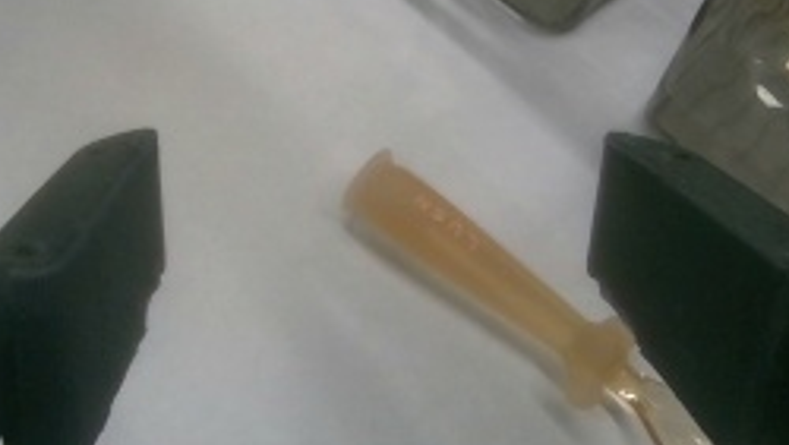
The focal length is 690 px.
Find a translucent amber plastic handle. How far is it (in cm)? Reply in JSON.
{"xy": [396, 206], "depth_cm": 18.2}
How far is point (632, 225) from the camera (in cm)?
9.0
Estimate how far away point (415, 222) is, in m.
0.180
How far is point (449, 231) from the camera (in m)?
0.178
